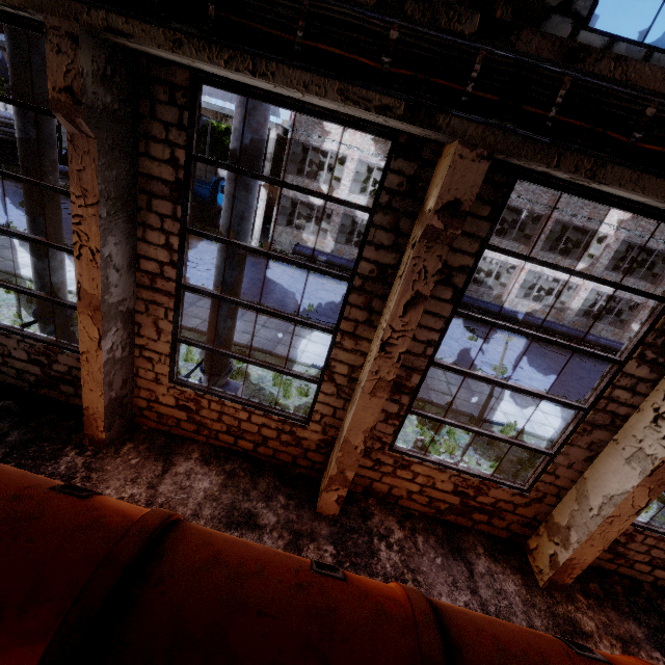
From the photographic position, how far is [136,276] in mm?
5727

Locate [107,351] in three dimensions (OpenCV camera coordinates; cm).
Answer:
(-378, 32, 558)

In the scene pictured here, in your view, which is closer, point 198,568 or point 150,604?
point 150,604

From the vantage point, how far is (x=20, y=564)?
287 cm

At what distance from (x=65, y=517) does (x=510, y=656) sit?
4.61m

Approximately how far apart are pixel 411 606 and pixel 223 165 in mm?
5985

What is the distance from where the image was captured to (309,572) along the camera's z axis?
11.7ft

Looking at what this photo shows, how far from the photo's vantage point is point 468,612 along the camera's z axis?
149 inches

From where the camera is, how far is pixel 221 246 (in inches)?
251

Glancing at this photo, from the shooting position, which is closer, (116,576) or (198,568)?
(116,576)

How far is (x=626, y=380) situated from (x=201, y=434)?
777 centimetres

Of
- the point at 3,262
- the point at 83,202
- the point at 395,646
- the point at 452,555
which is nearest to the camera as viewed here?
the point at 395,646

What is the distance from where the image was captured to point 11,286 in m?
6.18

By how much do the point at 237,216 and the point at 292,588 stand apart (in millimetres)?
5604

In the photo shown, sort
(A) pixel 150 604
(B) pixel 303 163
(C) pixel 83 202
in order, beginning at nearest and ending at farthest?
(A) pixel 150 604
(C) pixel 83 202
(B) pixel 303 163

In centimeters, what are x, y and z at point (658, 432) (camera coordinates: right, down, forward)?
(496, 153, 507)

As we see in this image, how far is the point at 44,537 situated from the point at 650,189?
272 inches

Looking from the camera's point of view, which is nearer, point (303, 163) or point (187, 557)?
point (187, 557)

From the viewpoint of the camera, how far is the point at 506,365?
17188 millimetres

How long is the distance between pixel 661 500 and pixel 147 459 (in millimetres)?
14602

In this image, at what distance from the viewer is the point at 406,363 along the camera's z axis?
571 cm

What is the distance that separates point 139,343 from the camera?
247 inches

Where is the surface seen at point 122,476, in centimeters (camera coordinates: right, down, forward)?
(-376, 257, 595)
